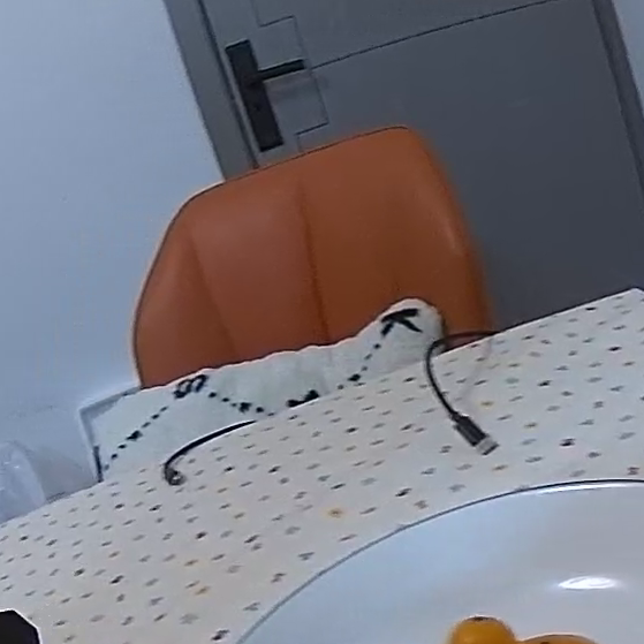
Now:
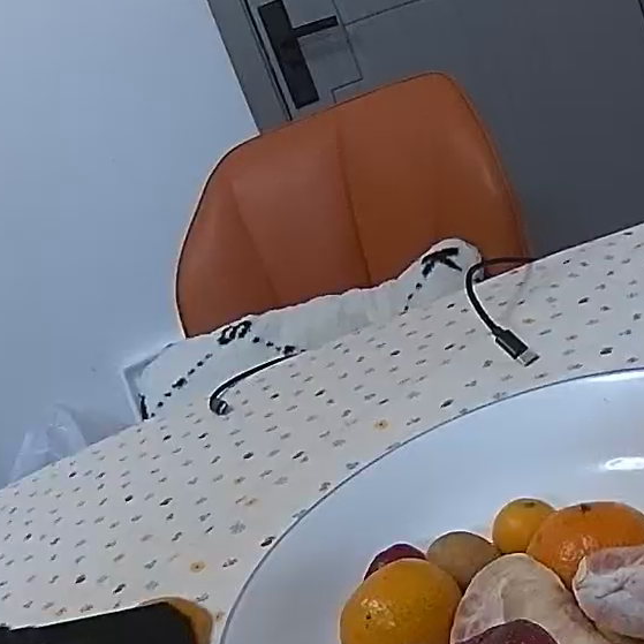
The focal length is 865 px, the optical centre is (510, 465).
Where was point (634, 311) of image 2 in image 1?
[596, 398]
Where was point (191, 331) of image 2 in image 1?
[147, 380]
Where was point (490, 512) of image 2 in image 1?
[446, 623]
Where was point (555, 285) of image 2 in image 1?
[516, 363]
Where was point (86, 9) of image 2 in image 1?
[55, 42]
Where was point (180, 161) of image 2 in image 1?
[142, 201]
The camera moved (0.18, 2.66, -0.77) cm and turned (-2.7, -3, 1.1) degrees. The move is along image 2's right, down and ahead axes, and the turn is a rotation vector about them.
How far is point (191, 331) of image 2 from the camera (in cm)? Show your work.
Match in image 1: (147, 380)
Lens distortion: too large to triangulate
Depth by eye ~ 103.8 cm
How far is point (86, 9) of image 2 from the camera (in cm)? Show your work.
Match in image 1: (55, 42)
Lens distortion: too large to triangulate
Depth by eye ~ 144.6 cm
